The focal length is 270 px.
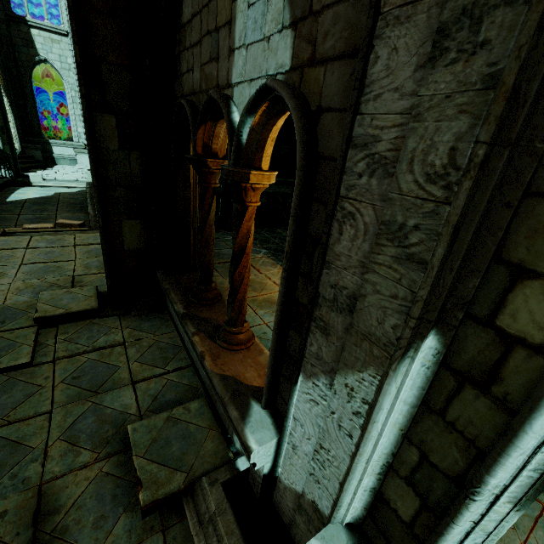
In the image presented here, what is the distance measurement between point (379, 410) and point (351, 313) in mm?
454

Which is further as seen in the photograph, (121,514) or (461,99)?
(121,514)

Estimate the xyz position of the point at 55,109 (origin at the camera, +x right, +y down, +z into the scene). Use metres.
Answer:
(-18.27, -13.75, 22.97)

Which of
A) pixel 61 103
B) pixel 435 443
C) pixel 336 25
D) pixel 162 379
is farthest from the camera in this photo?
pixel 61 103

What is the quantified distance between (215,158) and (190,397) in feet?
9.07

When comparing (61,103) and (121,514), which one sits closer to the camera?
(121,514)

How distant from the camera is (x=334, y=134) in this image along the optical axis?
1452 millimetres

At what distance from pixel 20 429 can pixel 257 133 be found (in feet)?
11.7

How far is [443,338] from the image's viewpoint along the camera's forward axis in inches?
42.5

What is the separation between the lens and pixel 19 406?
288 centimetres

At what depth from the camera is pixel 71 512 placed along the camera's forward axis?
215cm

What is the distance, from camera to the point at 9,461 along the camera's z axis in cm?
242

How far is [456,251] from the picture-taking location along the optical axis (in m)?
0.93

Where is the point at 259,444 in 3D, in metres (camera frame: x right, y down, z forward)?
(-0.09, 1.29, 2.04)

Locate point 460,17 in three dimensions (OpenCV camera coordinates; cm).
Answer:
(57, -78, 83)

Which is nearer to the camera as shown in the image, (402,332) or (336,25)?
(402,332)

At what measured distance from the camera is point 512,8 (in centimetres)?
73

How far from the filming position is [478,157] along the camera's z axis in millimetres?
809

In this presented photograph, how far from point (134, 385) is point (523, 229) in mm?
3762

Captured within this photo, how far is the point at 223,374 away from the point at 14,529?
1.81 m

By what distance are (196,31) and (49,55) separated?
20.9 m

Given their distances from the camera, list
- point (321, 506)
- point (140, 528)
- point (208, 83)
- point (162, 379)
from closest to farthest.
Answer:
point (321, 506), point (140, 528), point (208, 83), point (162, 379)

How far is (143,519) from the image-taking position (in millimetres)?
2158
